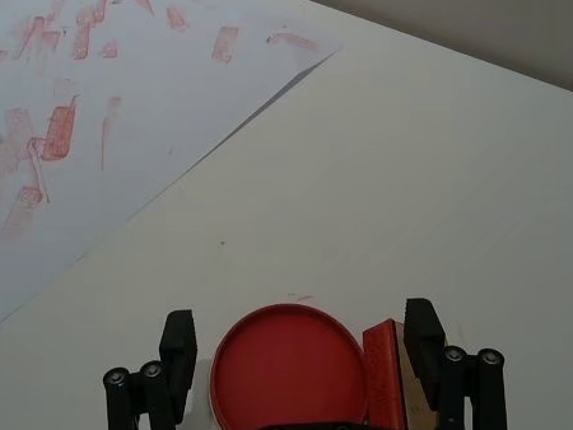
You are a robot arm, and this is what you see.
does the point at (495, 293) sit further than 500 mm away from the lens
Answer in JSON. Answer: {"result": false}
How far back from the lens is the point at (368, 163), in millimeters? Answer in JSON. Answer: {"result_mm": 296}
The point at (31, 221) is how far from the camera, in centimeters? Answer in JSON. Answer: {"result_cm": 24.1}
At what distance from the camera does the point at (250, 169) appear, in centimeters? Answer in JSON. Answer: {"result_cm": 28.1}
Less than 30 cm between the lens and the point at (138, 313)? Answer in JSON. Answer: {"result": true}
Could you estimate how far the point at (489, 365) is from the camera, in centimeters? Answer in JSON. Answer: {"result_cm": 15.0}
